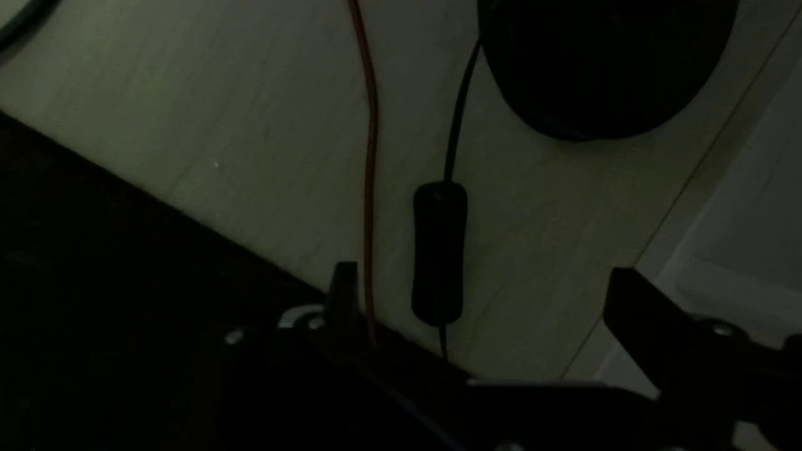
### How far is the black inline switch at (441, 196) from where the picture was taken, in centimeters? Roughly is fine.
19 cm.

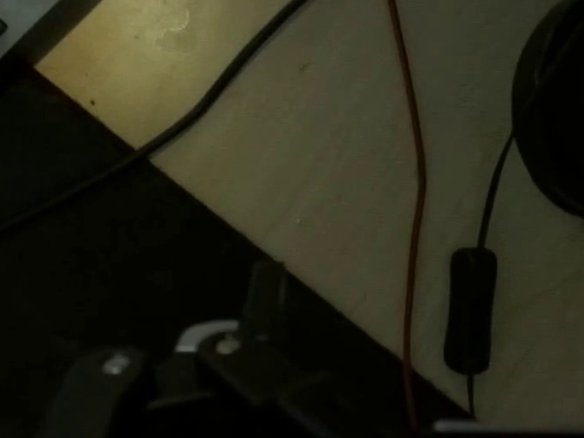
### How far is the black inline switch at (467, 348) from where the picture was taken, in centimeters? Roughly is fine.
31 cm.

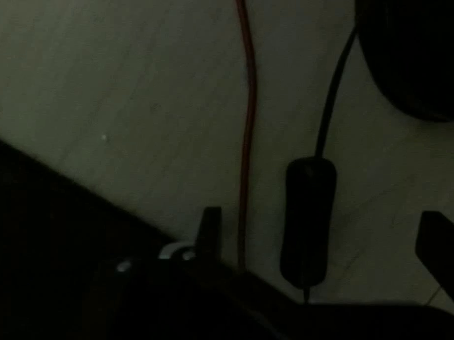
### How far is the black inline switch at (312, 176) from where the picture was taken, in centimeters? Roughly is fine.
16 cm.

